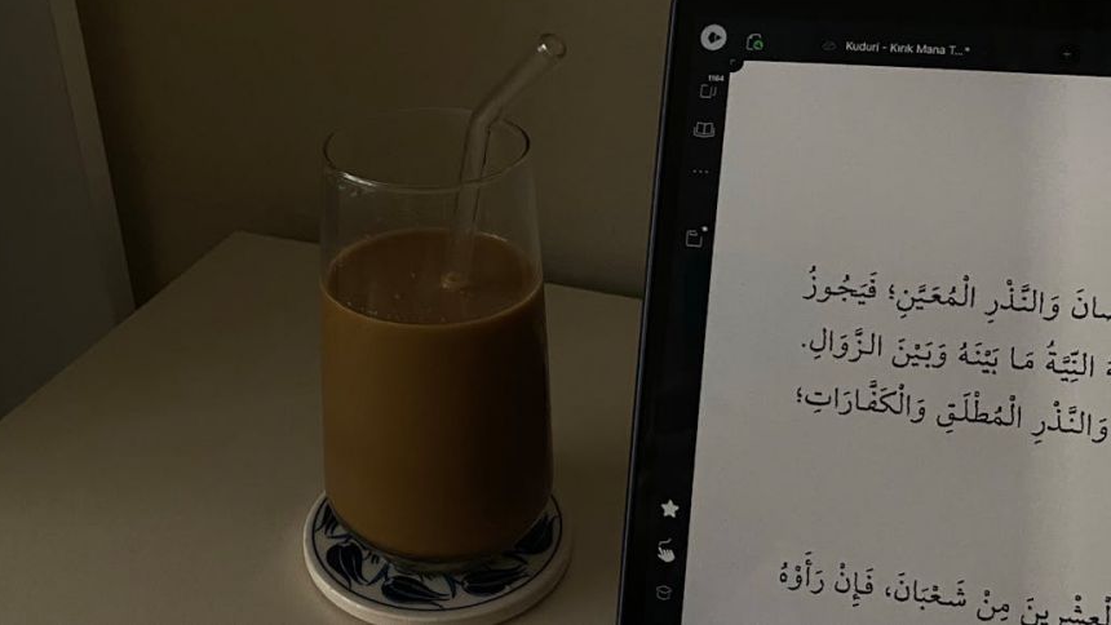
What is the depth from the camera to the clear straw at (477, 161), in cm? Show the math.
Edges: (548, 33), (441, 287)
True size across the line of sight ~ 12.2 cm
Size in the image = sqrt((548 - 441)**2 + (287 - 33)**2) = 276 px
Focal length ~ 1330 px
Distance from the camera = focal length * true size / size in the image = 1330 * 12.2 / 276 = 58.8 cm
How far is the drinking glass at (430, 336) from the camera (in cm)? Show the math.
Edges: (433, 107), (442, 563)
True size across the line of sight ~ 20.3 cm
Size in the image = sqrt((442 - 433)**2 + (563 - 107)**2) = 456 px
Distance from the camera = focal length * true size / size in the image = 1330 * 20.3 / 456 = 59.2 cm
